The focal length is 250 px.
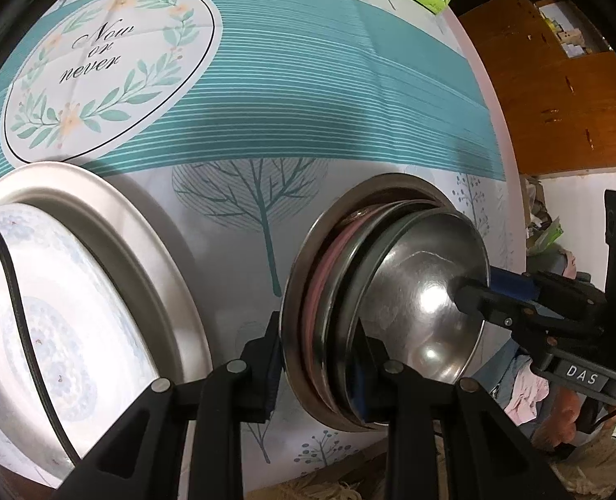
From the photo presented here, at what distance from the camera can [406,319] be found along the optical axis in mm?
139

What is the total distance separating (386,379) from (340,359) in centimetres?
2.0

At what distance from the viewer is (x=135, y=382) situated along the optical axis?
0.099 m

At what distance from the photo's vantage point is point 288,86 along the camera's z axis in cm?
15.0

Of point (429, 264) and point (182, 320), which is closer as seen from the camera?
point (182, 320)

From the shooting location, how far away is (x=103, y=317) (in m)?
0.093

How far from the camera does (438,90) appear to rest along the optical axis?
0.732ft

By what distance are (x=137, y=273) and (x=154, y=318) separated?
0.93 inches

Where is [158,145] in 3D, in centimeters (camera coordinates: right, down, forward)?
(-8.6, -6.0, 11.8)

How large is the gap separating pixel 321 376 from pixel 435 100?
0.936 feet

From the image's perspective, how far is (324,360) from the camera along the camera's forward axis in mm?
86

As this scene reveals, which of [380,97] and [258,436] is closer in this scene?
[258,436]

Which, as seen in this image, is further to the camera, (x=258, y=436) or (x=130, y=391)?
(x=258, y=436)

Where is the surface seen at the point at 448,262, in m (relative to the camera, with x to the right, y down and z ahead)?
(0.081, 0.007, 0.130)

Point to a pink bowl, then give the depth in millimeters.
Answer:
[326, 260], 94 millimeters

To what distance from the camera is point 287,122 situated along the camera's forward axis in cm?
15.0

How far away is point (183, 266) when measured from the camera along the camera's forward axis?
0.415ft

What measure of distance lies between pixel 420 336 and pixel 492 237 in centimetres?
22.0

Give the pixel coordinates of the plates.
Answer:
(66,306)

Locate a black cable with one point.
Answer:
(19, 313)
